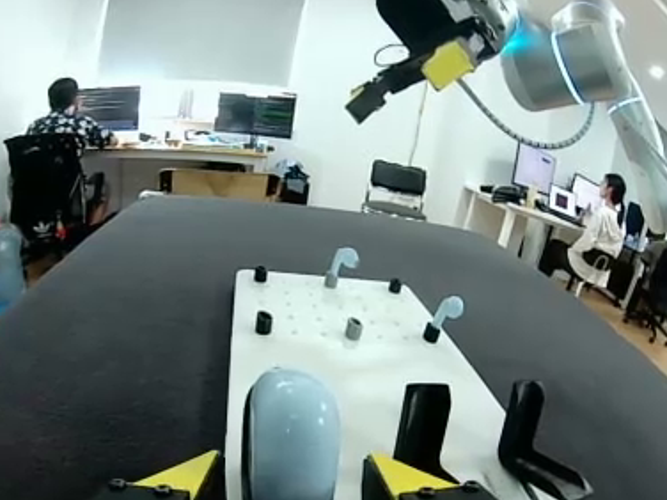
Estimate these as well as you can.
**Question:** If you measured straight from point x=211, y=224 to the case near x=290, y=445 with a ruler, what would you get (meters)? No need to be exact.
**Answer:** Looks like 0.43 m.

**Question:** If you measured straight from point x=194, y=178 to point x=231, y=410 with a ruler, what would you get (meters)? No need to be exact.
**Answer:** Looks like 1.31 m.

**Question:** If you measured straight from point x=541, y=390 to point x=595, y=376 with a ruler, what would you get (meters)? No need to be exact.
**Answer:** Looks like 0.19 m.

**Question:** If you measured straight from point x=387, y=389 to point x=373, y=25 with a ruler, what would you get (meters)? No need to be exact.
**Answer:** Looks like 3.02 m.

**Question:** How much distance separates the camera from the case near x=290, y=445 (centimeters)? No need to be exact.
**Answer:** Estimated at 8 cm.

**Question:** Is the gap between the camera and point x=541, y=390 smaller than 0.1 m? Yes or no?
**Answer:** No.

